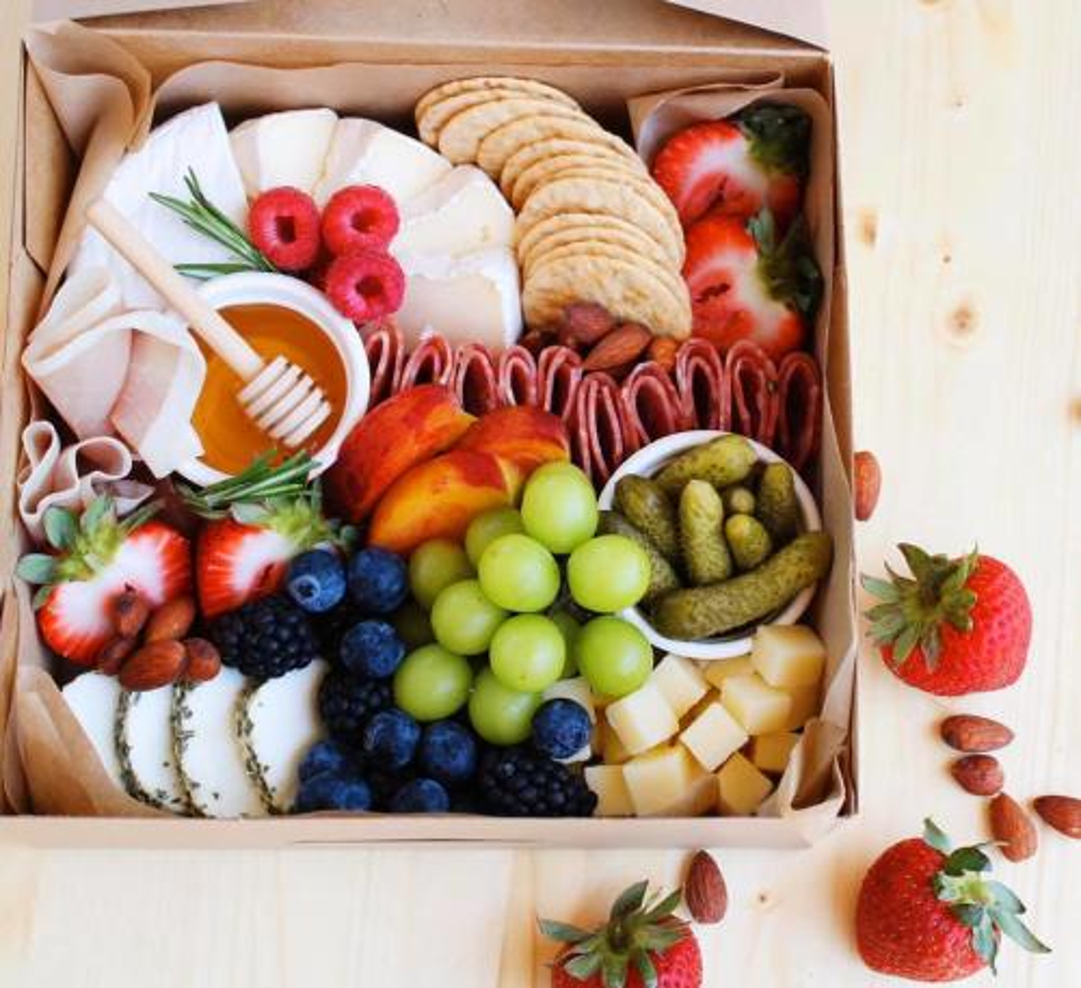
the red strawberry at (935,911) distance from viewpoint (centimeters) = 65.1
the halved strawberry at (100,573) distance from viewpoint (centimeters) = 66.7
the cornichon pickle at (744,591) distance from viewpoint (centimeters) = 66.2
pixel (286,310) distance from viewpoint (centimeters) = 69.9
